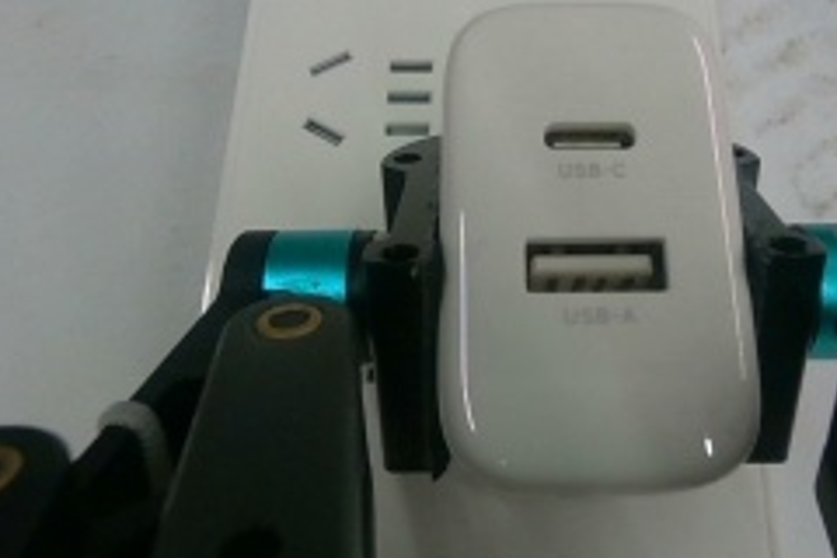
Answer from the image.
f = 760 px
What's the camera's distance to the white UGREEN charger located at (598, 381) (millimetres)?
~85 mm
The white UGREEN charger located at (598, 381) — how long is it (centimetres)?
~6.1 cm
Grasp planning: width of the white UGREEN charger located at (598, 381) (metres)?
~0.035 m
